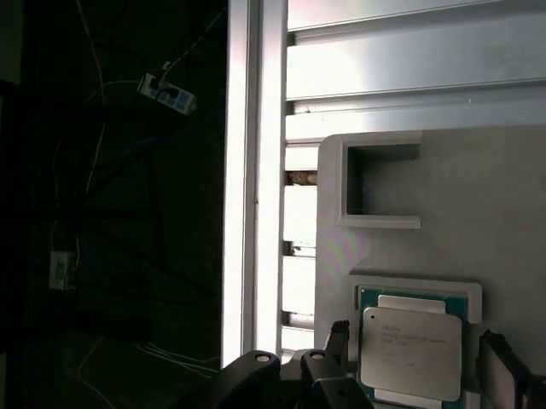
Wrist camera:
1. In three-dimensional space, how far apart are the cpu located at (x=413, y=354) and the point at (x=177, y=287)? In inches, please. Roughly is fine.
~40 inches
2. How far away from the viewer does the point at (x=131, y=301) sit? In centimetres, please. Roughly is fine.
~115 centimetres
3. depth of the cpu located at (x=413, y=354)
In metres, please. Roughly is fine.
~0.14 metres
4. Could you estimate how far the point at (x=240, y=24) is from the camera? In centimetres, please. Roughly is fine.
~19 centimetres
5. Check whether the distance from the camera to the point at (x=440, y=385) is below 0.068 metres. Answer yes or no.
no
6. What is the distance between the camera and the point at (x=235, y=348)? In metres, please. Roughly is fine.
~0.18 metres
